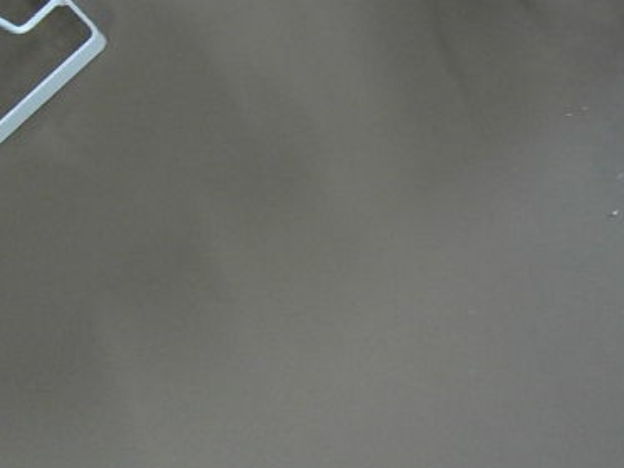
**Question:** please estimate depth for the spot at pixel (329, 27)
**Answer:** 14.6 inches.

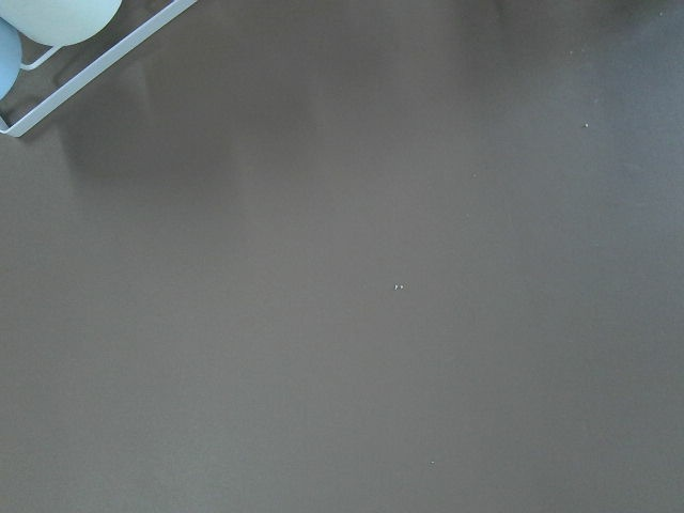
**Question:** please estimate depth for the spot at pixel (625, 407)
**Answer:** 14.1 inches.

